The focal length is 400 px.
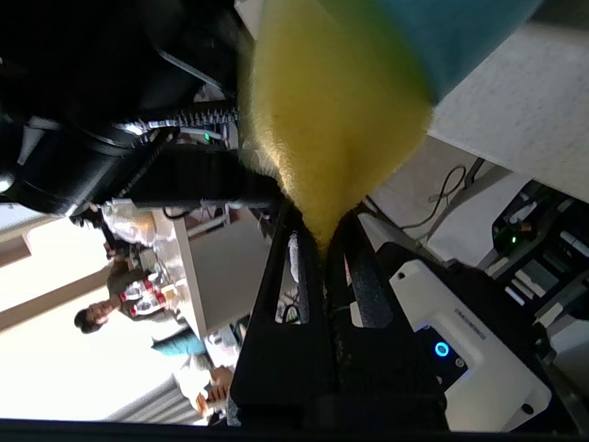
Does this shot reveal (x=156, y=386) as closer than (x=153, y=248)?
No

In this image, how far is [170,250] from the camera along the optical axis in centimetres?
151.3

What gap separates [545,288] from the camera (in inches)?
34.01

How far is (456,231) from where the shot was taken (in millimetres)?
1145

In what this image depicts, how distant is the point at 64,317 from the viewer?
3.29 metres

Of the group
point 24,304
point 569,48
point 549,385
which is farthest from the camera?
point 24,304

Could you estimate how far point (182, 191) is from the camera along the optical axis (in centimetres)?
42.5

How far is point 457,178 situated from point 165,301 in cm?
123.3

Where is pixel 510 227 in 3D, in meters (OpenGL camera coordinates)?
(0.550, -0.016, -1.028)

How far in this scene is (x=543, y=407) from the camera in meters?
0.39

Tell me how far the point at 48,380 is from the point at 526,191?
12.780ft

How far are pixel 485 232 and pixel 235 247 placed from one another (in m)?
1.26

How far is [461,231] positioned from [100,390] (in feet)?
12.38

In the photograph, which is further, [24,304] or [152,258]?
[24,304]

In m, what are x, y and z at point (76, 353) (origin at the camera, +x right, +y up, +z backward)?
(-1.942, -1.178, -3.428)

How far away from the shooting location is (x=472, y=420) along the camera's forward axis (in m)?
0.31

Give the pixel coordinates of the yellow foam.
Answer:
[332, 123]

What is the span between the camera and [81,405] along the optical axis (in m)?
3.58
